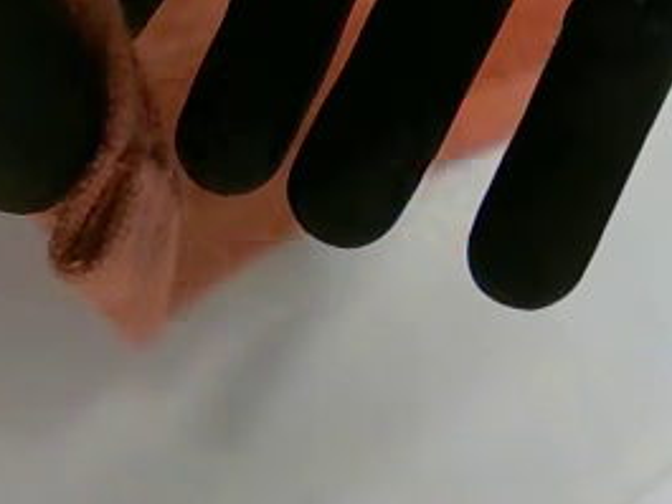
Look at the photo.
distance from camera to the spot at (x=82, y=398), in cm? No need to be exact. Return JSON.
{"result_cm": 25}
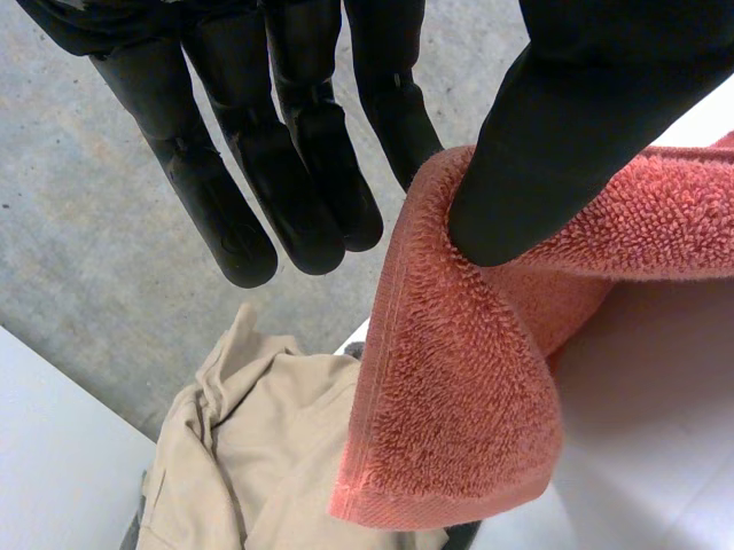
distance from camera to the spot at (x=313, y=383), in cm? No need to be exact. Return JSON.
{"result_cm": 40}
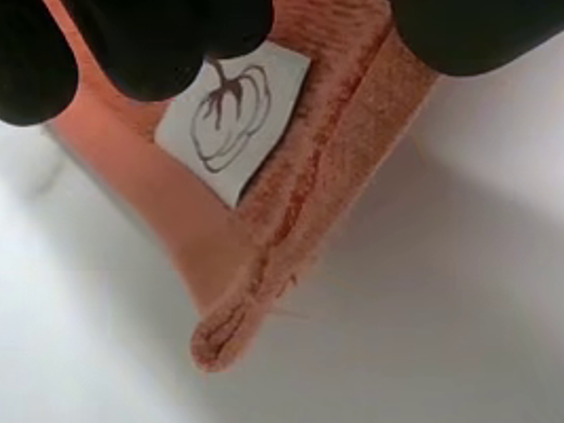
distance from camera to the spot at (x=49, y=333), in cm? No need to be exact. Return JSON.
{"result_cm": 23}
